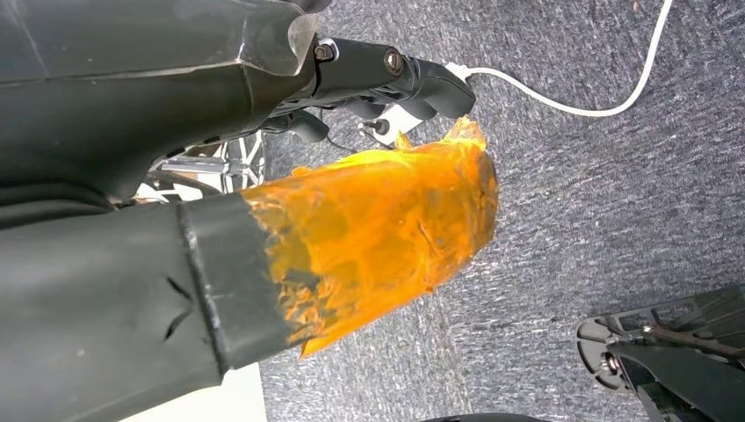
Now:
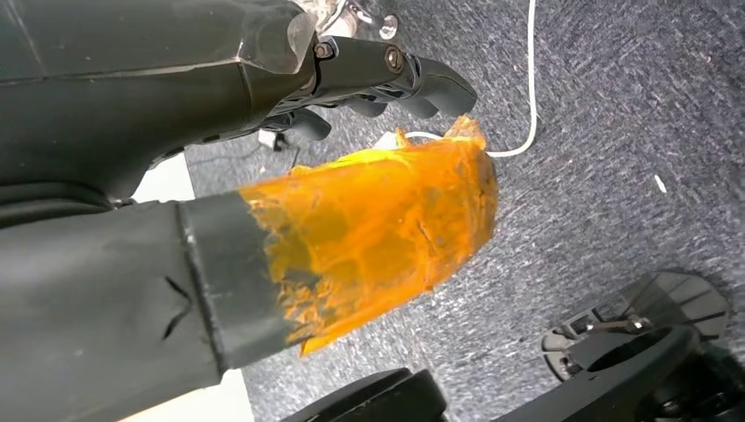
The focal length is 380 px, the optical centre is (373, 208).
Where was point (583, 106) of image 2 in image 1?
[715, 71]
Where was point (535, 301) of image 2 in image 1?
[581, 284]
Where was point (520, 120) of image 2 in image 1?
[621, 76]
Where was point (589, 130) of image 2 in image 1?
[712, 103]
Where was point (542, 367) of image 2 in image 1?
[570, 352]
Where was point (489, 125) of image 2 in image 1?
[580, 75]
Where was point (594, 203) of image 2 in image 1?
[689, 192]
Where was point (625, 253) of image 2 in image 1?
[710, 256]
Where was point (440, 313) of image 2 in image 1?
[468, 272]
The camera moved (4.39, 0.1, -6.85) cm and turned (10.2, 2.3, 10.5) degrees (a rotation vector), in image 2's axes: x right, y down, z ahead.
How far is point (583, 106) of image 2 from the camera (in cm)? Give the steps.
Same point in image 1: (715, 71)
Lens distortion: small
With the camera's turn undone = (715, 71) rotated by (-10.2, -2.3, -10.5) degrees = (648, 94)
Disparity in x = 648 - 583 = 65 px
Pixels from centre = 648 - 373 = 275 px
Depth = (focal length * move right - pixels from centre * move ahead) / disparity = (380 * 4.39 - 275 * (-6.85)) / 65 = (1668.2 - (-1883.75)) / 65 = 3551.95 / 65 = 54.6 cm
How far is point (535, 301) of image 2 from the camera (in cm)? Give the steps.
Same point in image 1: (581, 284)
Lens distortion: small
With the camera's turn undone = (581, 284) rotated by (-10.2, -2.3, -10.5) degrees = (587, 315)
Disparity in x = 587 - 535 = 52 px
Pixels from centre = 587 - 373 = 214 px
Depth = (focal length * move right - pixels from centre * move ahead) / disparity = (380 * 4.39 - 214 * (-6.85)) / 52 = (1668.2 - (-1465.9)) / 52 = 3134.1 / 52 = 60.3 cm
